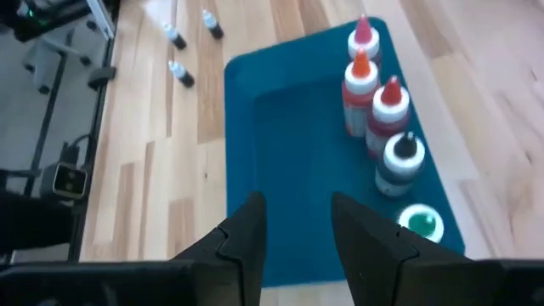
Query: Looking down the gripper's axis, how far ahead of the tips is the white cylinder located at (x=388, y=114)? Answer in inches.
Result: 4.7
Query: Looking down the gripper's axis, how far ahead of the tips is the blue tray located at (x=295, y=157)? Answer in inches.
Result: 8.5
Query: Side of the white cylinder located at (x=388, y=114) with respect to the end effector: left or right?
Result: right
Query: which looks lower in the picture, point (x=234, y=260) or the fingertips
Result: point (x=234, y=260)
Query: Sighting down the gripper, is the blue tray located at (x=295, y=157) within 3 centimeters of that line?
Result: no
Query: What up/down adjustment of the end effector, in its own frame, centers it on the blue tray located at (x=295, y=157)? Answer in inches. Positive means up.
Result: -2.6
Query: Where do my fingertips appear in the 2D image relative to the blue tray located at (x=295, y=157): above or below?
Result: below
